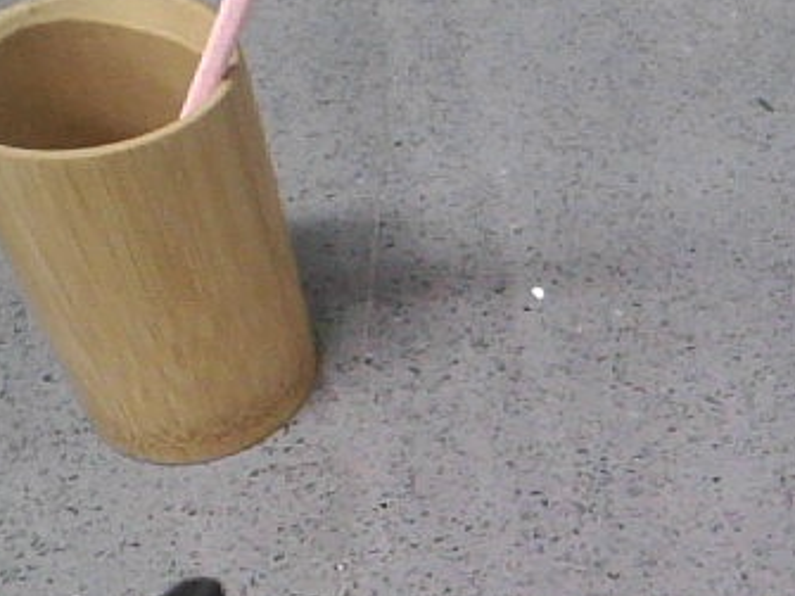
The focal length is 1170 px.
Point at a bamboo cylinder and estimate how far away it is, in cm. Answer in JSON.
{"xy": [136, 219], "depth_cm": 30.5}
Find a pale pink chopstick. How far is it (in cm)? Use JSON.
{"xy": [214, 65], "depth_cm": 30.6}
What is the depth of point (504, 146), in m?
0.498
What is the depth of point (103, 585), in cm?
35.3
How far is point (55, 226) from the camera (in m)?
0.303
